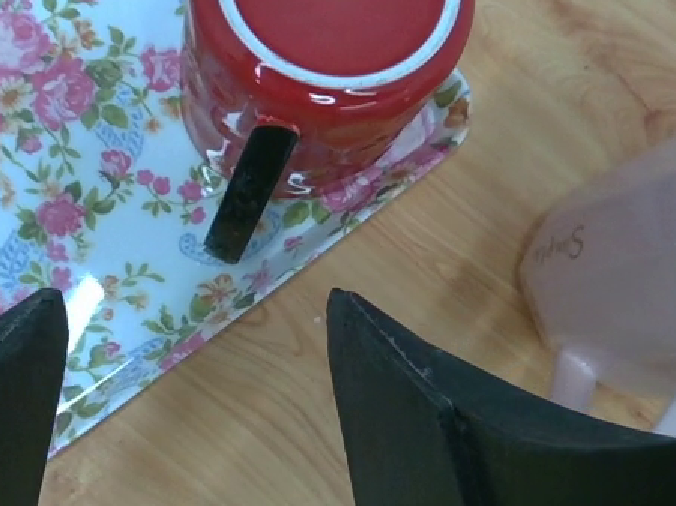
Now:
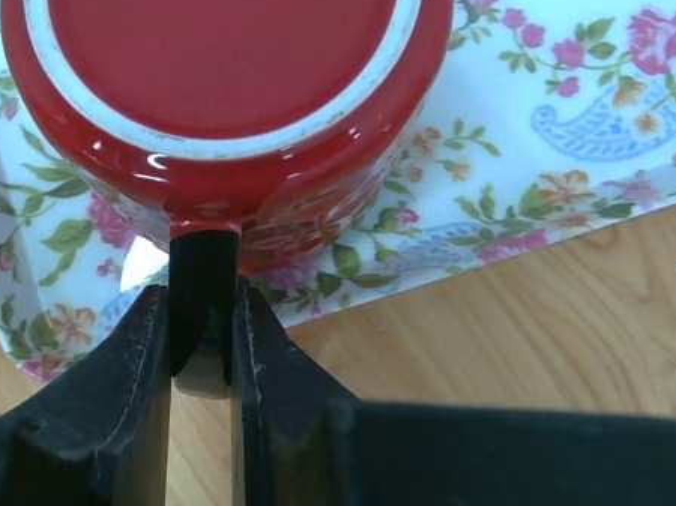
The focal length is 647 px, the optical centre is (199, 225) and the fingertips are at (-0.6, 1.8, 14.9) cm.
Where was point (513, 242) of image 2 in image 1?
[182, 348]
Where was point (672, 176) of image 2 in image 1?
[281, 261]
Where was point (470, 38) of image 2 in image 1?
[118, 200]
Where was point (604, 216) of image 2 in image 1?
[238, 308]
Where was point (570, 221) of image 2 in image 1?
[217, 319]
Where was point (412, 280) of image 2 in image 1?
[117, 400]
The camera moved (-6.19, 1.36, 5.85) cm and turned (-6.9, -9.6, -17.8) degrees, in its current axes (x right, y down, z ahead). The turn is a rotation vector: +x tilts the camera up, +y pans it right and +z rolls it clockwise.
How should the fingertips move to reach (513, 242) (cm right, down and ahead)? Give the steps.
In image 1: (182, 348)
Lens distortion: small
Corrected for the turn = (182, 348) rotated by (6.9, 9.6, 17.8) degrees = (264, 276)
Disparity in x = 264 - 513 = -249 px
Pixels from centre = 264 - 199 = 65 px
Depth = (focal length * move right - pixels from centre * move ahead) / disparity = (647 * (-6.19) - 65 * 5.85) / (-249) = (-4004.93 - 380.25) / (-249) = -4385.18 / (-249) = 17.6 cm
Right of the camera = (x - centre x) * depth / focal length = (513 - 199) * 17.6 / 647 = 8.5 cm
Down from the camera = (y - centre y) * depth / focal length = (242 - 225) * 17.6 / 647 = 0.5 cm
Offset = (right, down, depth) - fingertips = (8.5, 0.5, 17.6) - (-0.6, 1.8, 14.9) = (9.1, -1.3, 2.7) cm
Between the fingers? no
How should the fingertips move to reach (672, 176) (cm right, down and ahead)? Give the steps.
In image 1: (281, 261)
Lens distortion: small
Corrected for the turn = (281, 261) rotated by (6.9, 9.6, 17.8) degrees = (389, 225)
Disparity in x = 389 - 672 = -283 px
Pixels from centre = 389 - 199 = 190 px
Depth = (focal length * move right - pixels from centre * move ahead) / disparity = (647 * (-6.19) - 190 * 5.85) / (-283) = (-4004.93 - 1111.5) / (-283) = -5116.43 / (-283) = 18.1 cm
Right of the camera: about 13.4 cm
Down from the camera: about -1.4 cm
Offset = (right, down, depth) - fingertips = (13.4, -1.4, 18.1) - (-0.6, 1.8, 14.9) = (14.0, -3.2, 3.2) cm
Between the fingers? no
